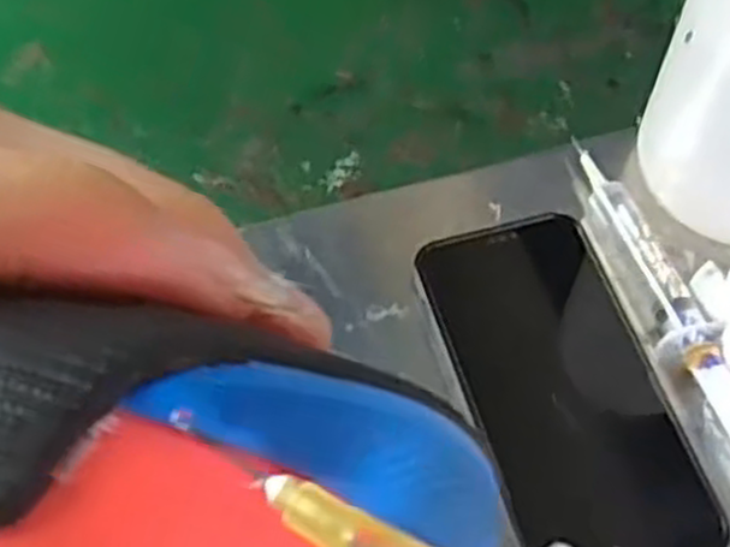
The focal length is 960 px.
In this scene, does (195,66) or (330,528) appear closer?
(330,528)

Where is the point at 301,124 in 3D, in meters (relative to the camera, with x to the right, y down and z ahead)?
(-0.032, -0.074, 0.475)

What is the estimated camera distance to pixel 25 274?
9.2 centimetres

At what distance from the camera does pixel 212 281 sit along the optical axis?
0.10m

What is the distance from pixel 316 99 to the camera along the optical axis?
48.3cm

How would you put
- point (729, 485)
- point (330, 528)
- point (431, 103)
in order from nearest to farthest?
1. point (330, 528)
2. point (729, 485)
3. point (431, 103)

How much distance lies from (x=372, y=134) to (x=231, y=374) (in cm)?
38.9

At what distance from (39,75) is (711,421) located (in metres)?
0.36

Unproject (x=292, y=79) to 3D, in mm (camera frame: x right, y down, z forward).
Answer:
(-37, -99, 491)

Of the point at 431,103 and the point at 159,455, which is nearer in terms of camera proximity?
the point at 159,455

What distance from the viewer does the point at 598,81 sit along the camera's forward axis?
497 millimetres

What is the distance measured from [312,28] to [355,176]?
103 mm

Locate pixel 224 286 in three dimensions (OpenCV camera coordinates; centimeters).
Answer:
(-1.4, 0.1, 9.9)

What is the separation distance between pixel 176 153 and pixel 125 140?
0.087 feet

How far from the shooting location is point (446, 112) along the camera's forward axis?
1.576ft

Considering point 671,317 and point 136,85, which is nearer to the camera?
point 671,317

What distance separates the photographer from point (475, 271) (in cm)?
38.4

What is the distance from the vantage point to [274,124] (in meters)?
0.48

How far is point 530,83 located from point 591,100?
32 mm

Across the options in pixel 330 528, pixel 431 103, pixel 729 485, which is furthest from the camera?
pixel 431 103

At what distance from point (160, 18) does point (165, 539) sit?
48.5cm

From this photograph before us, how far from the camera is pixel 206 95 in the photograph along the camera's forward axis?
492 mm

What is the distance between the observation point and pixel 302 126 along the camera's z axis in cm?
47.4
